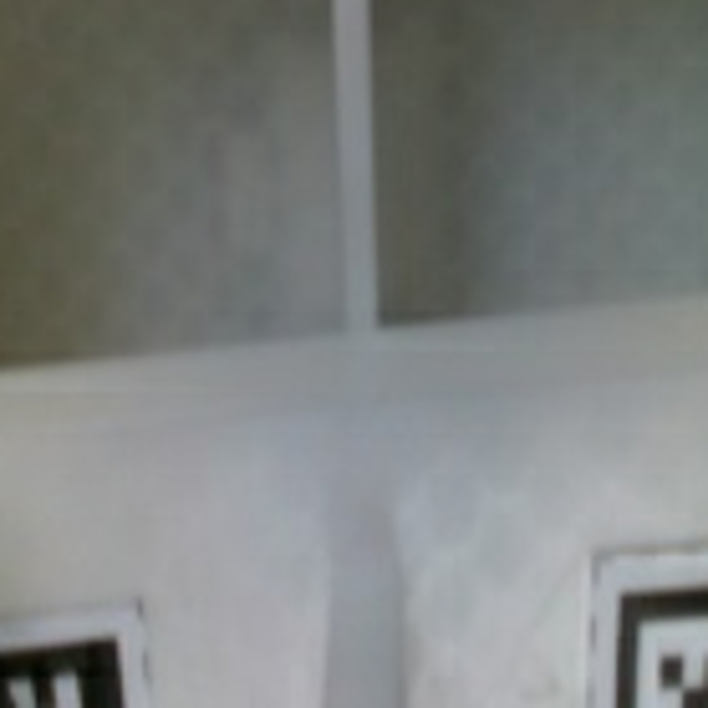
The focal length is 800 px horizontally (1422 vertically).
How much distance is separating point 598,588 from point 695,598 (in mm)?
11

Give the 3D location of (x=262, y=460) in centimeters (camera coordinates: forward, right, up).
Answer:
(8.4, -1.0, -0.6)

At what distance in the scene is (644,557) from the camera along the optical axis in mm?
87

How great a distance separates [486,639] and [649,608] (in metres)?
0.018

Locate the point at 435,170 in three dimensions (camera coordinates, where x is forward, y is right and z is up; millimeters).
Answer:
(134, 14, 17)

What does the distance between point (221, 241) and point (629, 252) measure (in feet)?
0.228

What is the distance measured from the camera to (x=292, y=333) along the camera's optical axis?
139mm

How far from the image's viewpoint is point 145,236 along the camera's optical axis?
5.34 inches

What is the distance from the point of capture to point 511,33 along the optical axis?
0.424 ft

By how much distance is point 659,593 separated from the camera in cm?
8.7

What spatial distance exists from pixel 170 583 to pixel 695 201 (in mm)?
95

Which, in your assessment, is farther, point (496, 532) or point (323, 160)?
point (323, 160)

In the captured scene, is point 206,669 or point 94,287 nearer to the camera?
point 206,669

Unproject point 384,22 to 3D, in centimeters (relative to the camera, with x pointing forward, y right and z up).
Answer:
(12.9, 0.5, 3.0)

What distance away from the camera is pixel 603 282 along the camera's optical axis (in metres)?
0.138

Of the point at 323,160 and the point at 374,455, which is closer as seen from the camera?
the point at 374,455

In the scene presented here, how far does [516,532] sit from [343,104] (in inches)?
2.34

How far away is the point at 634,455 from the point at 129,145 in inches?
3.38

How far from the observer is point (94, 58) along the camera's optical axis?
0.130 m

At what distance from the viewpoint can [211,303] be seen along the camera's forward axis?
0.138 metres

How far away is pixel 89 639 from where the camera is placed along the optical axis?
0.088 metres
